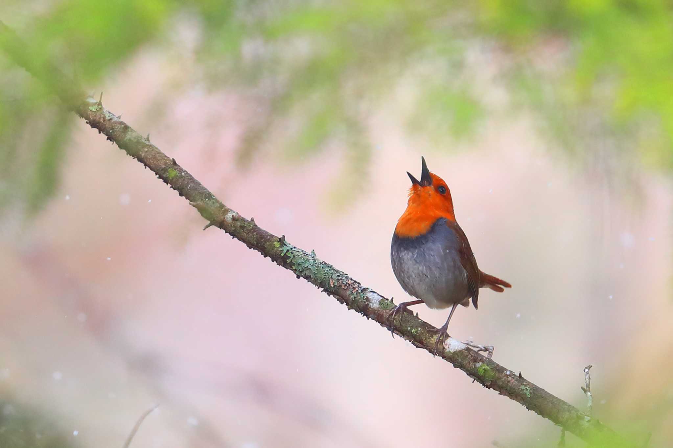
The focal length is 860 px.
Say the depth of the singing bird located at (435, 252).
[A] 90.2 centimetres [B] 56.6 centimetres
[B] 56.6 centimetres
I'm curious how wide the singing bird located at (435, 252) is.
[A] 9.7 centimetres [B] 5.3 centimetres [C] 17.9 centimetres [D] 33.0 centimetres
[B] 5.3 centimetres
